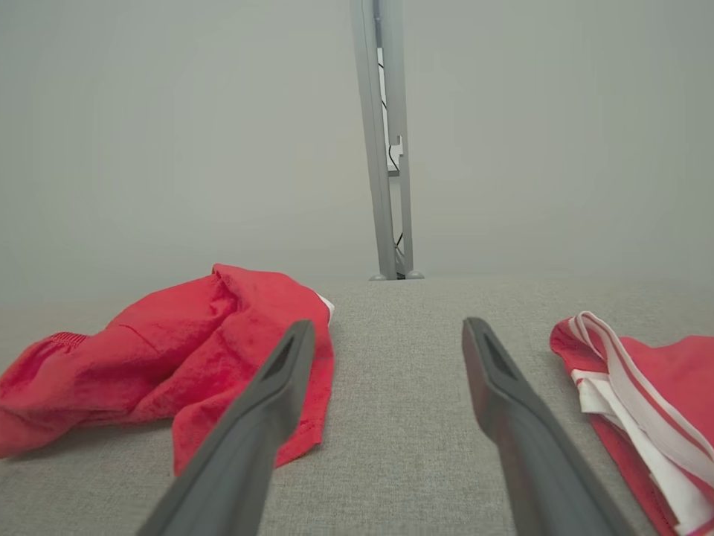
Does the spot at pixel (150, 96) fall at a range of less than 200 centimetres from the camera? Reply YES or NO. YES
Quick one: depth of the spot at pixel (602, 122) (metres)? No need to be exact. 0.60 metres
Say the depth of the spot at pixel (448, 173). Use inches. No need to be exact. 26 inches
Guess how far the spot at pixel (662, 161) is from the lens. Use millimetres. 605 millimetres
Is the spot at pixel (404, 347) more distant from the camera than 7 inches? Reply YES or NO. YES
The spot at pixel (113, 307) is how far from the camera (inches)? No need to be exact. 18 inches
